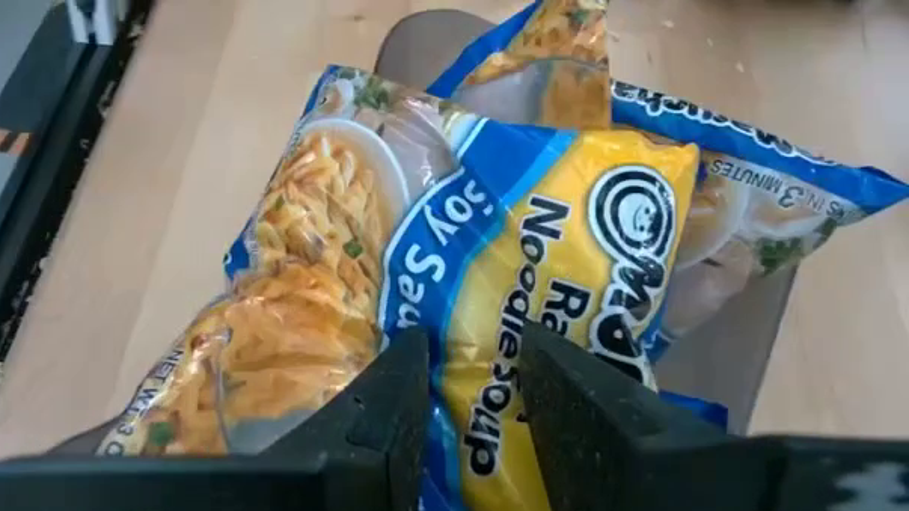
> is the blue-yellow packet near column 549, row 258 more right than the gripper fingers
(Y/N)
Y.
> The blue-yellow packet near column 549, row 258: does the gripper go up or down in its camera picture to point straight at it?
Up.
